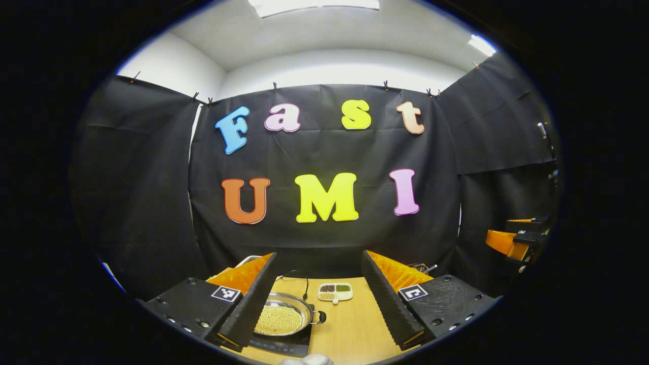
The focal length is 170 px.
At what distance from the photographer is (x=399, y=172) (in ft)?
2.745

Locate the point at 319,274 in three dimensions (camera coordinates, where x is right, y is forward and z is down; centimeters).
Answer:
(-2.0, 77.2, 57.4)

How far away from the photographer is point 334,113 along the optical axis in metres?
0.864

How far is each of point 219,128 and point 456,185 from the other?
160.6cm

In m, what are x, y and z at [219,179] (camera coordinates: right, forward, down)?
(-0.621, 0.825, -0.034)

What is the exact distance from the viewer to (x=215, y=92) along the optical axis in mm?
1060

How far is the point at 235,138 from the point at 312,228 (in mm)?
756

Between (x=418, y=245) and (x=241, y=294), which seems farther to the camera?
(x=418, y=245)

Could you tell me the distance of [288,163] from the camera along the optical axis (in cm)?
85.0

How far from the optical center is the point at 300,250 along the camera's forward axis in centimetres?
78.6

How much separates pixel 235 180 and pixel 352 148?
69.5cm

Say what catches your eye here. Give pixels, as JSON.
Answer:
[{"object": "black cord", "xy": [305, 295]}, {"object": "black induction cooktop", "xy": [281, 344]}, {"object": "steel pot", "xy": [283, 319]}]

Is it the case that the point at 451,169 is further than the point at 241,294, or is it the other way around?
the point at 451,169

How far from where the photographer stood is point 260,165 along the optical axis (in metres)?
0.844

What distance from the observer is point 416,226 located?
2.642 ft

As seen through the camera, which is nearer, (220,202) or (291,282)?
(291,282)

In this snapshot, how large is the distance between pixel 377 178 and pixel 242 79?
1.546 m

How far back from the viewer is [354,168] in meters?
0.857
